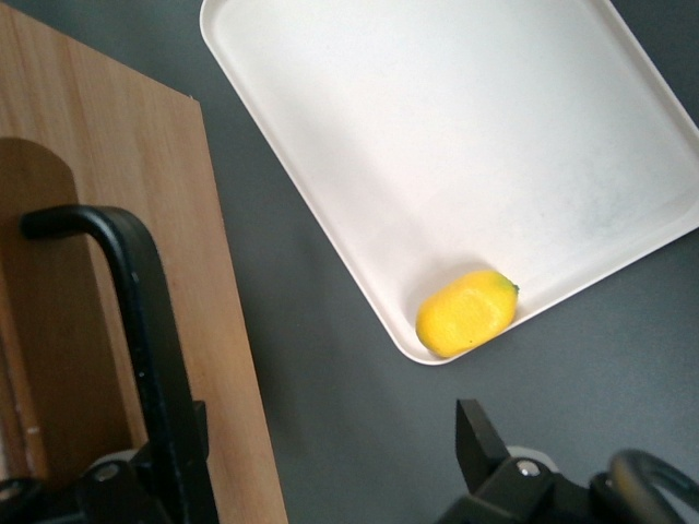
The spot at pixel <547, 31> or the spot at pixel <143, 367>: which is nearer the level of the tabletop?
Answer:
the spot at pixel <547, 31>
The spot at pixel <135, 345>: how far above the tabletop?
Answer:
~27.4 cm
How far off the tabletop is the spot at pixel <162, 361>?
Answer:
~27.0 cm
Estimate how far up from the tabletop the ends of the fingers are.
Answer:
~21.7 cm
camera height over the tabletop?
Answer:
~35.7 cm
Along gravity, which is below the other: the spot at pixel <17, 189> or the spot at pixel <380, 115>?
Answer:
the spot at pixel <380, 115>
